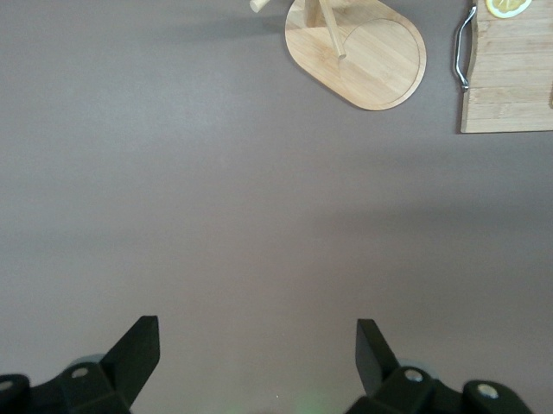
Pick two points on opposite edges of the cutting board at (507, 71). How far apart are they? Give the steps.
Physical span ≈ 15.6 cm
Edges: (507, 19), (507, 131)
Span in the image = 131 - 19 = 112 px
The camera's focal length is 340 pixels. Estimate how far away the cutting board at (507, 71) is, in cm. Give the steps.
Distance = focal length × physical span / span in the image = 340 × 15.6 / 112 = 47.4 cm
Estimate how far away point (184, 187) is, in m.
0.557
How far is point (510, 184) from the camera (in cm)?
53.8
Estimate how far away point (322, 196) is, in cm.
55.3
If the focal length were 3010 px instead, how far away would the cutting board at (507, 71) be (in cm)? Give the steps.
Distance = focal length × physical span / span in the image = 3010 × 15.6 / 112 = 419.2 cm
